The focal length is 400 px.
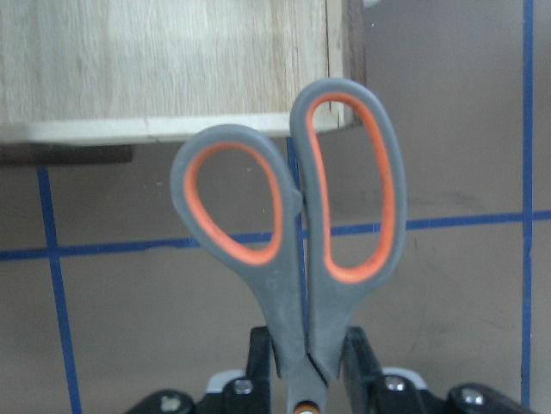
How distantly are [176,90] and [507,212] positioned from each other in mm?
346

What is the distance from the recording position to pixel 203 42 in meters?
0.26

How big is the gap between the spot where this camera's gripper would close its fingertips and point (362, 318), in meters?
0.27

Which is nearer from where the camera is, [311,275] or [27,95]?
[311,275]

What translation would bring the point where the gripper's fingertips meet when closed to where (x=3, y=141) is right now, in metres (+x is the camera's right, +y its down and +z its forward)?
(-0.150, -0.092, 0.040)

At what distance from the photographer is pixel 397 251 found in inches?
5.65

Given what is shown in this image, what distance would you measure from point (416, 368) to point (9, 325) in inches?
16.45

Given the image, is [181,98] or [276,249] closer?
[276,249]

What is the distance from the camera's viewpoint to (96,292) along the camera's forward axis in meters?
0.40

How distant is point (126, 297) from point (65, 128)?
23.2 cm

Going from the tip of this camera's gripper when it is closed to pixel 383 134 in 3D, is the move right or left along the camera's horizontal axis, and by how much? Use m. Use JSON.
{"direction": "right", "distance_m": 0.025}

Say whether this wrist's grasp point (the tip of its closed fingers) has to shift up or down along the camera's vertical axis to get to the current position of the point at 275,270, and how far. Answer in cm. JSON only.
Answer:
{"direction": "up", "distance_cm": 3.7}

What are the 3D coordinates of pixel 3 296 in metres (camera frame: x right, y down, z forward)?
(-0.269, 0.086, 0.391)

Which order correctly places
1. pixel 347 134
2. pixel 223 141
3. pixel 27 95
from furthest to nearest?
pixel 347 134 > pixel 27 95 > pixel 223 141

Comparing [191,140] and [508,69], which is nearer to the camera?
[191,140]

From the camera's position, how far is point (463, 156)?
399 mm

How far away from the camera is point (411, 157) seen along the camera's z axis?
0.40 m

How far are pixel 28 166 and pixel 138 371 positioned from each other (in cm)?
22.8

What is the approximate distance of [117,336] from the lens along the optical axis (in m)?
0.40

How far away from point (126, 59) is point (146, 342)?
0.914 feet

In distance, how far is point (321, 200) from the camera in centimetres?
13.8

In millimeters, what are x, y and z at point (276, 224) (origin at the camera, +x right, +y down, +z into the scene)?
(0, 6, 138)

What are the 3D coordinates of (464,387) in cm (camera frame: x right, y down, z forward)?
(5.1, 4.8, 10.8)

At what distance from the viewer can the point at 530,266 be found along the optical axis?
41.7 cm

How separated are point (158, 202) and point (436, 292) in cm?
29.6

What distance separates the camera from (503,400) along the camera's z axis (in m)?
0.10

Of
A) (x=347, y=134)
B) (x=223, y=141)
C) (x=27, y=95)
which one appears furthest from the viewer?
(x=347, y=134)
